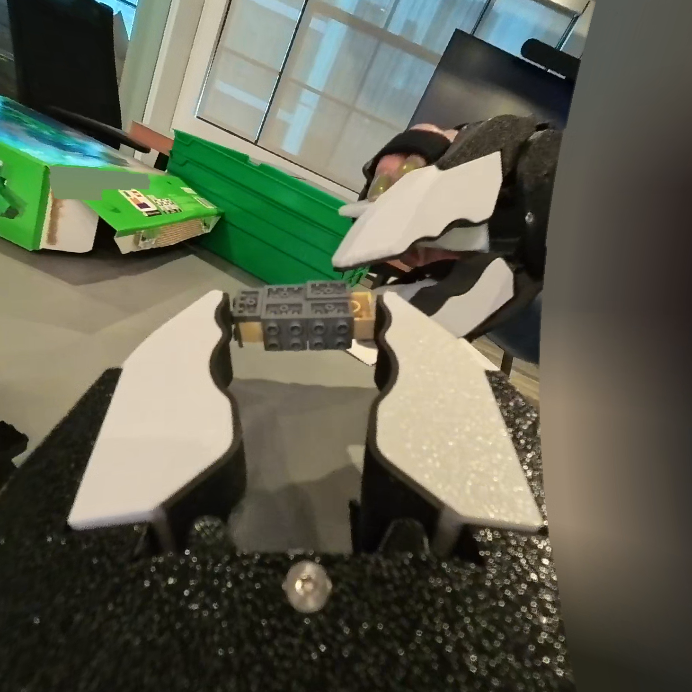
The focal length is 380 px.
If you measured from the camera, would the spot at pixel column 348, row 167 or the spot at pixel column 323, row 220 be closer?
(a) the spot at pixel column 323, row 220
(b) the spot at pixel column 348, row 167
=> (a) the spot at pixel column 323, row 220
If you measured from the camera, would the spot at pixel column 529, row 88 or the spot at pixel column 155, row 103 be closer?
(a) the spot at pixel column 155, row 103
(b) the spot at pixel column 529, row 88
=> (b) the spot at pixel column 529, row 88
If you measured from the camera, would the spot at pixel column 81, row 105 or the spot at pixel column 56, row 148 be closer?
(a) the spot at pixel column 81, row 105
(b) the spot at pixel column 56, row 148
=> (b) the spot at pixel column 56, row 148
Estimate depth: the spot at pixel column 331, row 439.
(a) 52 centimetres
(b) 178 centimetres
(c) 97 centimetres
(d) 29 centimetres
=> (d) 29 centimetres
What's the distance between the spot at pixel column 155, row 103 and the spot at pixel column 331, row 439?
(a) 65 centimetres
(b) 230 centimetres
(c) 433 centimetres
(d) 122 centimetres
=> (c) 433 centimetres
